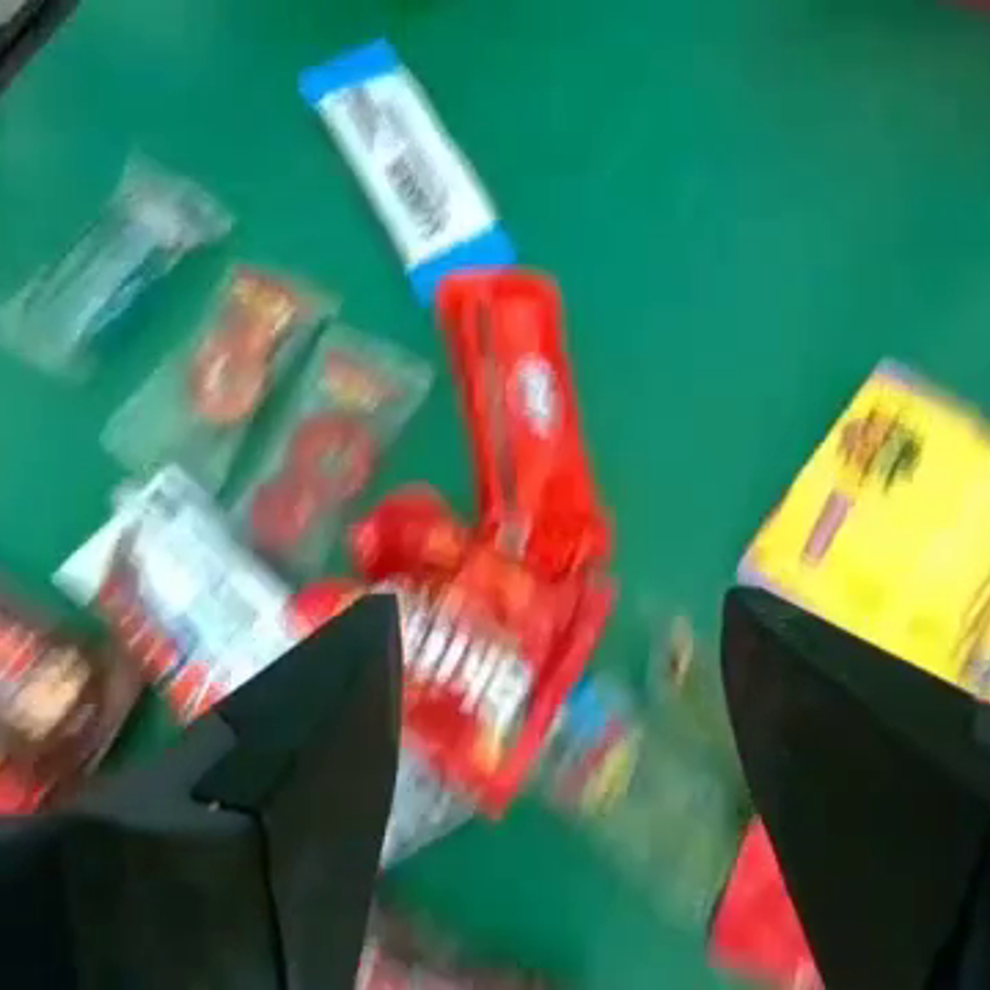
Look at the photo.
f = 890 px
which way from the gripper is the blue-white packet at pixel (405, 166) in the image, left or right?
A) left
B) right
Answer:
A
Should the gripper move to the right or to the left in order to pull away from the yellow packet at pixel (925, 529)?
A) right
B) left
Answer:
B
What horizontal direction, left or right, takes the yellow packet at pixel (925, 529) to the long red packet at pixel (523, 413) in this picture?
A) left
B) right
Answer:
A
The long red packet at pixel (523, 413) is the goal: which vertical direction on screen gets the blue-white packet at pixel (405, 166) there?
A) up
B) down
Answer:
B
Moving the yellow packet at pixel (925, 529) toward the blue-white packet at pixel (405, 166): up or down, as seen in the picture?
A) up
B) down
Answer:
A
